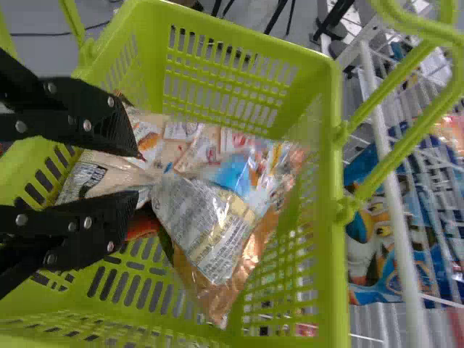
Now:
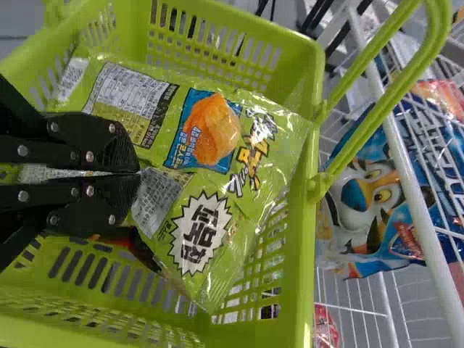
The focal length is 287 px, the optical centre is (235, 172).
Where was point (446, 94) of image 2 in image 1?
[458, 133]
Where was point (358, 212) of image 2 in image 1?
[358, 243]
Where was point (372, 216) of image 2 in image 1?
[372, 249]
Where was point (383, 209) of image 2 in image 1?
[383, 244]
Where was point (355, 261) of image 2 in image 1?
[354, 290]
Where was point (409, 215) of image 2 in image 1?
hidden
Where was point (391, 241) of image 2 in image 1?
[388, 276]
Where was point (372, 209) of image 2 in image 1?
[373, 242]
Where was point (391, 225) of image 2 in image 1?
[390, 261]
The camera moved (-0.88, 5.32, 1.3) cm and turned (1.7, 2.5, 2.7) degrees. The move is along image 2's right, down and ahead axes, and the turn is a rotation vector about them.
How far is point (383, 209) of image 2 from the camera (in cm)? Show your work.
In image 1: (383, 244)
Lens distortion: small
Without the rotation = (383, 244) rotated by (-1.7, -2.5, -2.7) degrees = (372, 245)
Disparity in y = 245 - 209 = 36 px
Pixels from centre = 245 - 172 = 73 px
Depth = (focal length * move down - pixels from centre * move ahead) / disparity = (287 * 5.32 - 73 * 1.3) / 36 = (1526.84 - 94.9) / 36 = 1431.94 / 36 = 39.8 cm
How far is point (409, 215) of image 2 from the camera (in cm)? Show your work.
In image 1: hidden, so can't triangulate
Depth by eye ≈ 36.9 cm
